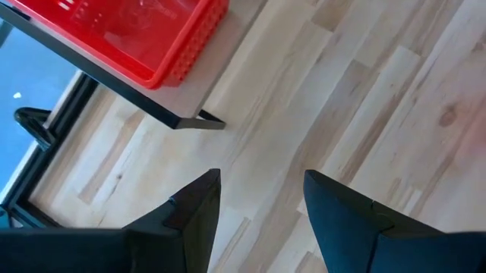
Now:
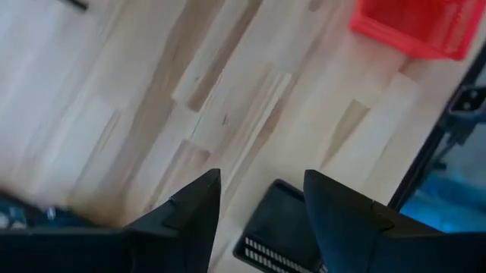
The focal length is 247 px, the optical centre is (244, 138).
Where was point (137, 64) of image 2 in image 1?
[267, 178]
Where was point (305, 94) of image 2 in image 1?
[437, 213]
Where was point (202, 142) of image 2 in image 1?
hidden
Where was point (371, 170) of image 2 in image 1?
out of view
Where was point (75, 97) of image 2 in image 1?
hidden
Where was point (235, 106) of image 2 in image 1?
hidden
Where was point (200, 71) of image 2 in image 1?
hidden
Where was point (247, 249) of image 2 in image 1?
out of view
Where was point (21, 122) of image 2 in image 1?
hidden
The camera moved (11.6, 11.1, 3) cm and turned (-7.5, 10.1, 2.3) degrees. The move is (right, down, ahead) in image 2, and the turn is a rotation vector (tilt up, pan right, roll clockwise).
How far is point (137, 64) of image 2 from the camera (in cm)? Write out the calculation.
Match in image 1: (267, 178)
Lens distortion: small
Corrected for the turn = (267, 178) rotated by (7.5, -10.1, -2.3) degrees = (224, 145)
Disparity in x = 224 - 137 = 87 px
Pixels from centre = 224 - 244 = -20 px
Depth = (focal length · move right - pixels from centre · move ahead) / disparity = (247 · 11.6 - (-20) · 3) / 87 = (2865.2 - (-60)) / 87 = 2925.2 / 87 = 33.6 cm
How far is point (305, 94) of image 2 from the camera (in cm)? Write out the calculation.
Match in image 1: (437, 213)
Lens distortion: small
Corrected for the turn = (437, 213) rotated by (7.5, -10.1, -2.3) degrees = (373, 167)
Disparity in y = 167 - 94 = 73 px
Pixels from centre = 167 - 138 = 29 px
Depth = (focal length · move down - pixels from centre · move ahead) / disparity = (247 · 11.1 - 29 · 3) / 73 = (2741.7 - 87) / 73 = 2654.7 / 73 = 36.4 cm
